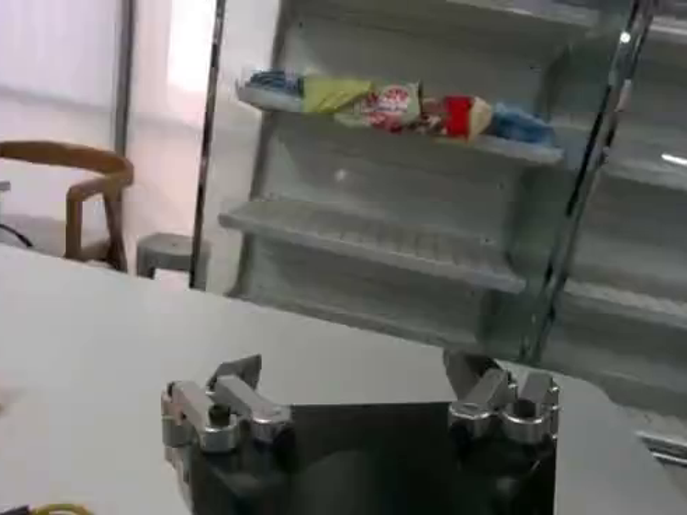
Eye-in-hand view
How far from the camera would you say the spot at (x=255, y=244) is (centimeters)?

Around 174.4 cm.

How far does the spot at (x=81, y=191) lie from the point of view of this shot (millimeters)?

About 1463 mm from the camera.

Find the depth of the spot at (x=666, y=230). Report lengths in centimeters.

It's 138.9 cm away.

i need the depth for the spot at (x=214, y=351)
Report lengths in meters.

Looks like 0.519 m.

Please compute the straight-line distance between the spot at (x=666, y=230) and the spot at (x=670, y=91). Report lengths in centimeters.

Around 42.3 cm.

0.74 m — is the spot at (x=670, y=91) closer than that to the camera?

no

